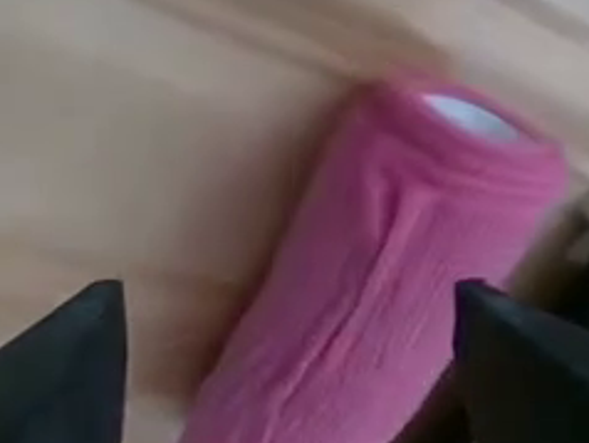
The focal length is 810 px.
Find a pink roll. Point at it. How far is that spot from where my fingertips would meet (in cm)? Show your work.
Where the fingertips would meet: at (306, 313), depth ≈ 10.9 cm
Pink roll: at (441, 181), depth ≈ 15.1 cm
Forward = object depth - fingertip depth = 15.1 - 10.9 = 4.2 cm
Right of the fingertips ≈ 2.9 cm
Down from the fingertips ≈ -1.7 cm
Distance = √(forward² + right² + down²) = √(4.2² + 2.9² + (-1.7)²) = 5.4 cm
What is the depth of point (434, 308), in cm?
16.3
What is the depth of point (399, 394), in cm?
17.2
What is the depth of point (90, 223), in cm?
16.4
